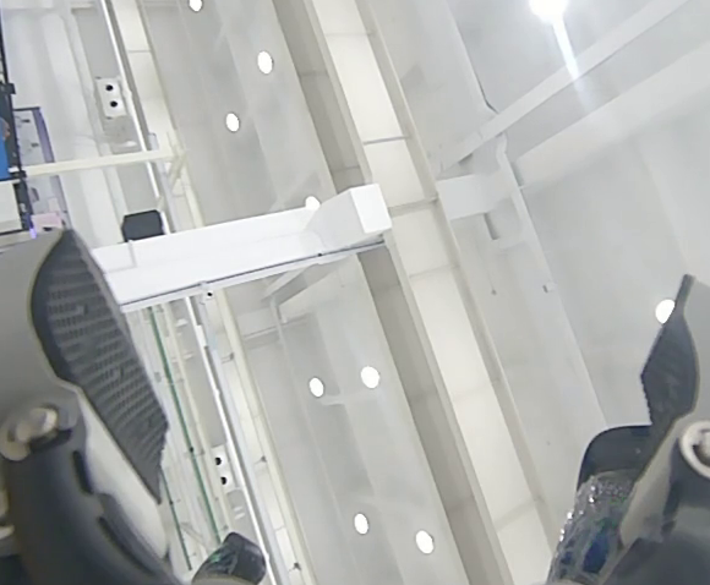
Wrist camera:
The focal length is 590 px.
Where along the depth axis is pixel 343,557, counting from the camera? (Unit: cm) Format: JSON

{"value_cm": 786}

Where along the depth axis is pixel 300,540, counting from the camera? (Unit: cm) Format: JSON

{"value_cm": 787}

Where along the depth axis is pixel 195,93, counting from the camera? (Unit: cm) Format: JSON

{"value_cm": 761}

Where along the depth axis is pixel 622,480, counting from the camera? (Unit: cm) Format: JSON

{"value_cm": 53}

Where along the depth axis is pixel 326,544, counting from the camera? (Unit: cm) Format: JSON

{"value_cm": 787}

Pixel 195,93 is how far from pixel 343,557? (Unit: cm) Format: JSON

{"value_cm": 640}

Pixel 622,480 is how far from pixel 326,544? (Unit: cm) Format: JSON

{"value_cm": 799}

